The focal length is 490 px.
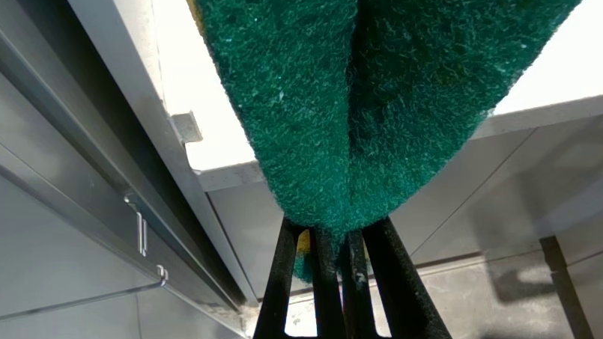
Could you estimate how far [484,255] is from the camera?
120.9 cm

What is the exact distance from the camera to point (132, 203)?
366 millimetres

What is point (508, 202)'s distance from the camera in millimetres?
783

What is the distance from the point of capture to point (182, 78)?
387mm

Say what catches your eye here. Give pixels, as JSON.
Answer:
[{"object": "green scouring sponge", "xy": [382, 58]}]

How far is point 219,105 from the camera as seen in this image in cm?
38.6

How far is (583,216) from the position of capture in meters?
1.008
